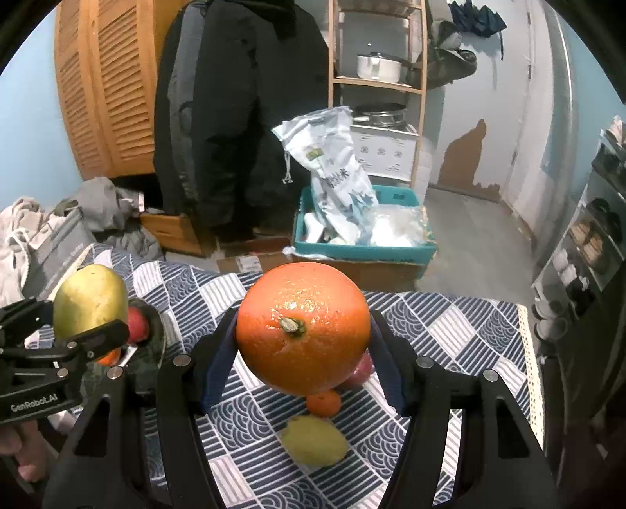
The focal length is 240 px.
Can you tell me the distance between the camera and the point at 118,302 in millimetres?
131

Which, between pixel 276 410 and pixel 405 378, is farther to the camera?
pixel 276 410

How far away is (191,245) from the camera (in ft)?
3.14

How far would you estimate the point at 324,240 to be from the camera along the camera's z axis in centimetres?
62.9

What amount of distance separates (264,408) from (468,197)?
1.79 m

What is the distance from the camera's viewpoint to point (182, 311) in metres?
0.40

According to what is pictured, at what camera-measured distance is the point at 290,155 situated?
1.731ft

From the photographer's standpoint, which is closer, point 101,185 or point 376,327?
point 376,327

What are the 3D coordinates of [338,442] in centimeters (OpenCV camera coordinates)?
(4.1, 21.4, 21.1)

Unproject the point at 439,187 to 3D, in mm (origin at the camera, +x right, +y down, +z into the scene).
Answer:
(972, -466, 1482)

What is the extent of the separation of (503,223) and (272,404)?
169.9 cm

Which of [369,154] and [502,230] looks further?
[502,230]

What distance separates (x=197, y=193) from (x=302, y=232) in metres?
0.32

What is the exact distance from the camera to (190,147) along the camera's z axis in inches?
21.78

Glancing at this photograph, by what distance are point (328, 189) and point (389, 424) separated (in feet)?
1.66

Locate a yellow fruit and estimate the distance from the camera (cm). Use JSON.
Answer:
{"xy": [313, 440], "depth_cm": 20.8}

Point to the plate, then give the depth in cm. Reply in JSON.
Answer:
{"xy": [155, 352], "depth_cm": 34.5}

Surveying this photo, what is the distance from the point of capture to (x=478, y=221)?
3.980ft

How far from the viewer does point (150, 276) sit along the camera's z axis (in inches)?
17.84
